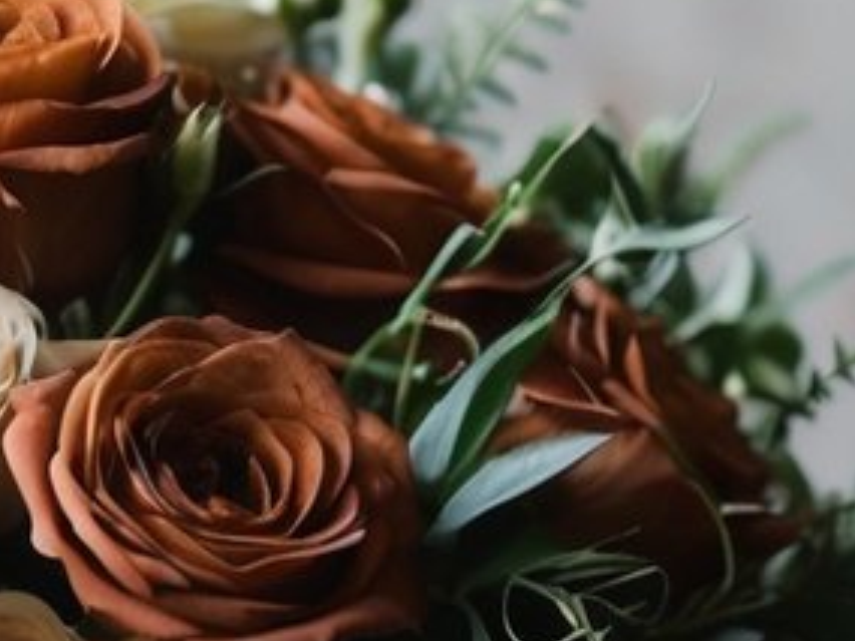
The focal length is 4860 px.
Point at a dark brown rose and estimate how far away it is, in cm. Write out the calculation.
Pixel: (218, 507)
Edges: (52, 377), (413, 627)
Apparent span = √((413 - 52)² + (627 - 377)²) = 439 px
Physical span ≈ 6.9 cm
Depth = focal length × physical span / apparent span = 4860 × 6.9 / 439 = 76.4 cm
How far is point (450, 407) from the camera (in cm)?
78.5
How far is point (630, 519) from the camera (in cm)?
79.7
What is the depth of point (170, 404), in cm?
77.4
